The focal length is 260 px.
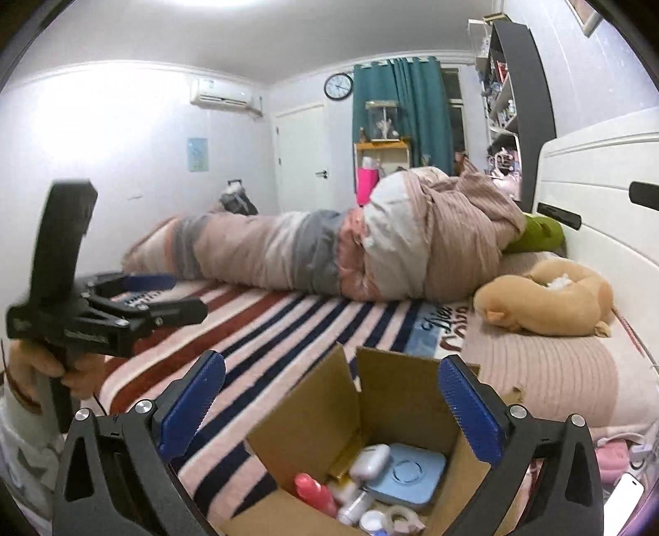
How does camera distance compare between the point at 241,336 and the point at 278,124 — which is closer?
the point at 241,336

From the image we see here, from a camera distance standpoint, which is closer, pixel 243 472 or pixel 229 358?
pixel 243 472

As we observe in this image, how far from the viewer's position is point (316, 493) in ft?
0.514

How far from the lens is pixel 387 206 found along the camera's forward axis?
630mm

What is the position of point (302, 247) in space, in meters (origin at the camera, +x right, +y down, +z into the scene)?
(-0.081, -0.062, 0.753)

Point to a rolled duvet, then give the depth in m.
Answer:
[350,248], 0.711 m

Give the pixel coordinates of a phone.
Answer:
(623, 505)

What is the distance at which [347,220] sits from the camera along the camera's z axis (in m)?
0.744

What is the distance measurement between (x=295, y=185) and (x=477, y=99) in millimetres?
2767

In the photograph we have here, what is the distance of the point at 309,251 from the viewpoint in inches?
29.36

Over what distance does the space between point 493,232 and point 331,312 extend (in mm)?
490

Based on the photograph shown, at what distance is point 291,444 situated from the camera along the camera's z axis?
18.6cm

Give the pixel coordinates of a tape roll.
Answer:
[402, 517]

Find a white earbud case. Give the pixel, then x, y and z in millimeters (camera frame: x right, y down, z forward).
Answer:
(371, 461), at (48, 220, 226)

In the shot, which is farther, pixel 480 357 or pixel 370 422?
pixel 480 357

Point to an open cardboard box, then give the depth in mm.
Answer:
(396, 397), 243 mm

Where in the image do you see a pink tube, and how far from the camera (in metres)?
[315,494], 0.156 metres

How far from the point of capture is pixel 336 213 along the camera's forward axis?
82.7 cm

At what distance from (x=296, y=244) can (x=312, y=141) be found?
3014 millimetres

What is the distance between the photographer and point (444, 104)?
7.415 ft

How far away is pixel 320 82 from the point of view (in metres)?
2.862

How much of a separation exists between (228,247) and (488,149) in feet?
9.181

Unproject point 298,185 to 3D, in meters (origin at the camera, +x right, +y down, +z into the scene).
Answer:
(-0.443, -1.204, 3.557)
